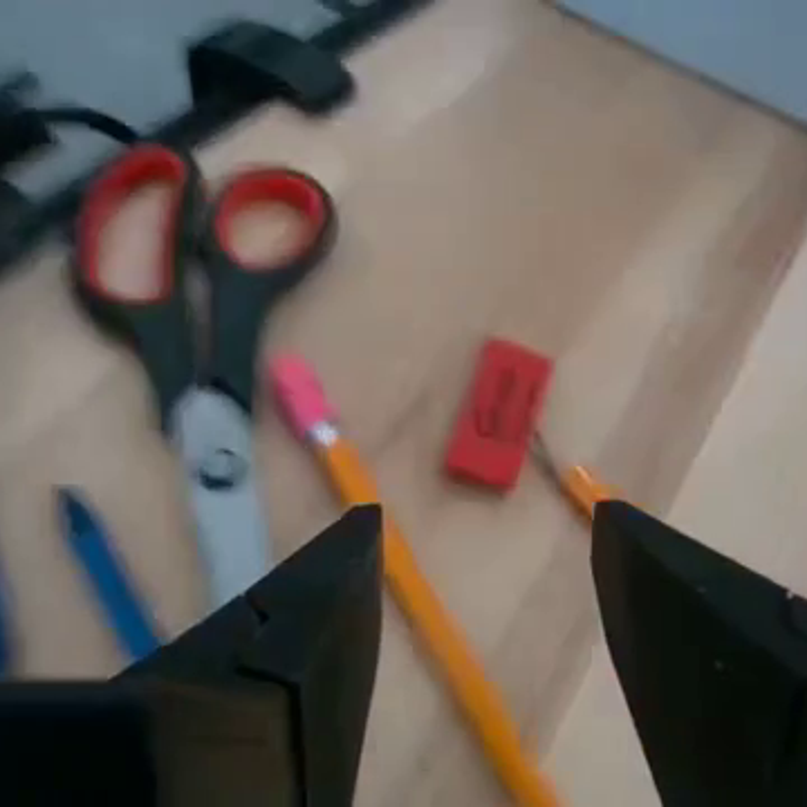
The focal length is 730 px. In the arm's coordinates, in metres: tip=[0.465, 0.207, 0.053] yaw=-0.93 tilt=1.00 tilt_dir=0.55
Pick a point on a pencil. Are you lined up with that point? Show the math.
Pencil: at (409, 586)
Spot straight below the gripper: (425, 655)
Error right in the image ≈ -0.004 m
Error up in the image ≈ 0.015 m
Image right, in the arm's axes = (cos(yaw), sin(yaw)) = (cos(-0.93), sin(-0.93)) = (0.598, -0.802)
Image up, in the arm's axes = (-sin(yaw), cos(yaw)) = (0.802, 0.598)
Move = error right × image right + error up × image up = -0.004 × (0.598, -0.802) + 0.015 × (0.802, 0.598) = (0.010, 0.012) m
Target = tip + move = (0.465, 0.207) + (0.010, 0.012) = (0.475, 0.219) m
Length of the move = √(0.010² + 0.012²) = 0.016 m
Lined up (within 0.02 m)? 0.016 < 0.02, so yes
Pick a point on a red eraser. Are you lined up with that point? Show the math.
Red eraser: at (496, 413)
Spot straight below the gripper: (425, 655)
Error right in the image ≈ 0.019 m
Error up in the image ≈ 0.064 m
Image right, in the arm's axes = (cos(yaw), sin(yaw)) = (cos(-0.93), sin(-0.93)) = (0.598, -0.802)
Image up, in the arm's axes = (-sin(yaw), cos(yaw)) = (0.802, 0.598)
Move = error right × image right + error up × image up = 0.019 × (0.598, -0.802) + 0.064 × (0.802, 0.598) = (0.063, 0.023) m
Target = tip + move = (0.465, 0.207) + (0.063, 0.023) = (0.528, 0.230) m
Length of the move = √(0.063² + 0.023²) = 0.067 m
Lined up (within 0.02 m)? 0.067 ≥ 0.02, so no
